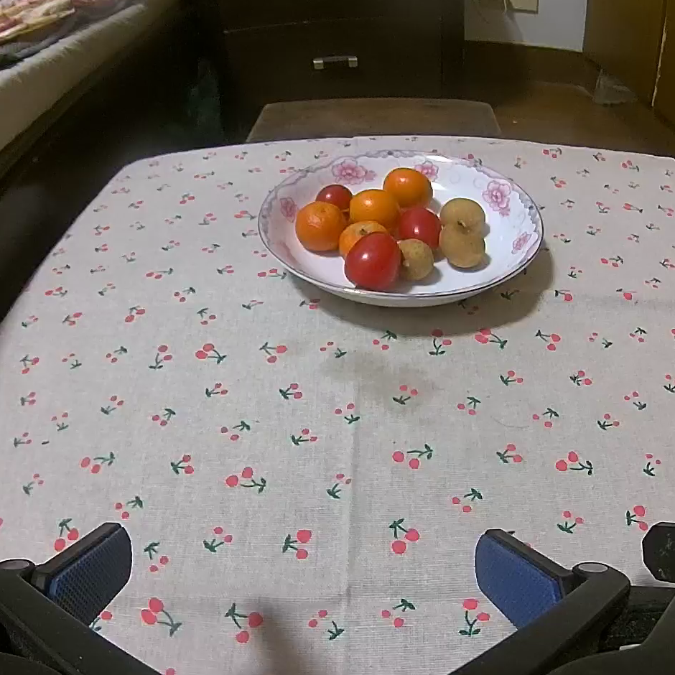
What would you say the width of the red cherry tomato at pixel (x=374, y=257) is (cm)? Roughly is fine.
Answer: 3 cm
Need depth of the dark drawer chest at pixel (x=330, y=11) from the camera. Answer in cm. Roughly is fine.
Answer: 88 cm
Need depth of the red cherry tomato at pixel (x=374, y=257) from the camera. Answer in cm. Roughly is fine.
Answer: 29 cm
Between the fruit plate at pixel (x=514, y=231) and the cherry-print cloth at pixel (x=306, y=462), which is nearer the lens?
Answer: the cherry-print cloth
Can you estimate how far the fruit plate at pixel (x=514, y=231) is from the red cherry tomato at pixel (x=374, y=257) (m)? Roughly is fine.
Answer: 0.11 m
